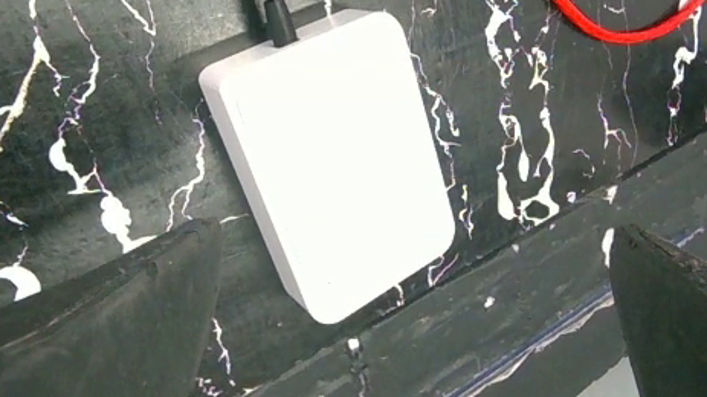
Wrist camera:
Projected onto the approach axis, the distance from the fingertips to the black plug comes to 9.3 cm.
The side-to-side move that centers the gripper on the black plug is 4.6 cm left.
